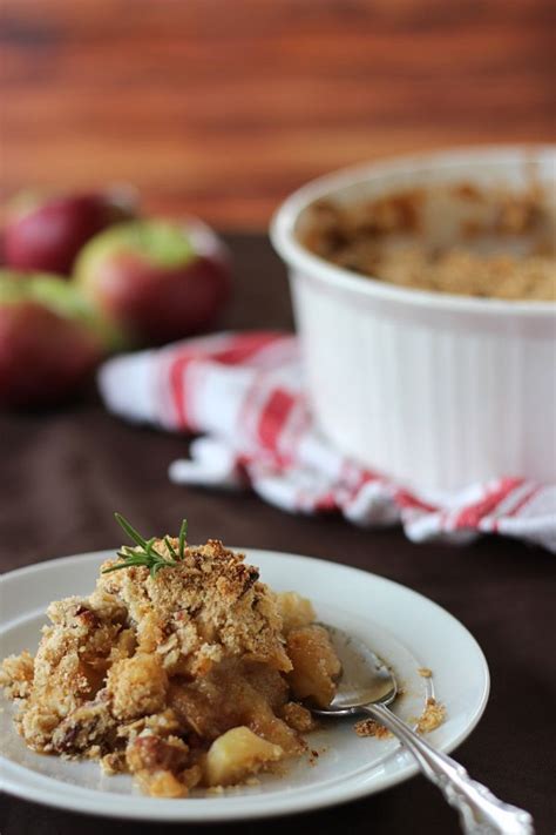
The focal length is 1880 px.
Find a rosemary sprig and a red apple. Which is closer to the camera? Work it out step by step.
Rosemary sprig: pixel (148, 550), depth: about 57.4 cm
Red apple: pixel (156, 277), depth: about 96.1 cm
Compare the depths: 57.4 < 96.1
Closer: rosemary sprig
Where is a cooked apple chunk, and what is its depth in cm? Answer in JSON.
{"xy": [312, 665], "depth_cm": 57.1}
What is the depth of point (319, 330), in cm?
80.9
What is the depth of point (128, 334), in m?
0.968
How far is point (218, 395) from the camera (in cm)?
86.0
